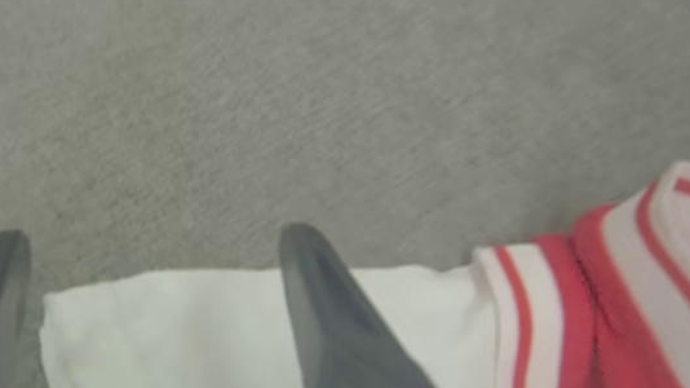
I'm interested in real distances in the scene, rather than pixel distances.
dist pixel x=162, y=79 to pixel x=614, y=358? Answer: 0.146 m
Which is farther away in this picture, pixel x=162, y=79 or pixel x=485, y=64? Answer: pixel x=485, y=64
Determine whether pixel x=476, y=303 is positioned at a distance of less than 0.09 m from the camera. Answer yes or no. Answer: no
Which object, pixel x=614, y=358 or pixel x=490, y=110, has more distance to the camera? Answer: pixel x=490, y=110
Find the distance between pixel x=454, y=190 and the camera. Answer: 0.207 m
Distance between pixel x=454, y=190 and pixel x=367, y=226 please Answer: 0.032 m
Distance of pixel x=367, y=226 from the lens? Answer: 0.191 m
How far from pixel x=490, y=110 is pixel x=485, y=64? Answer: 0.021 m
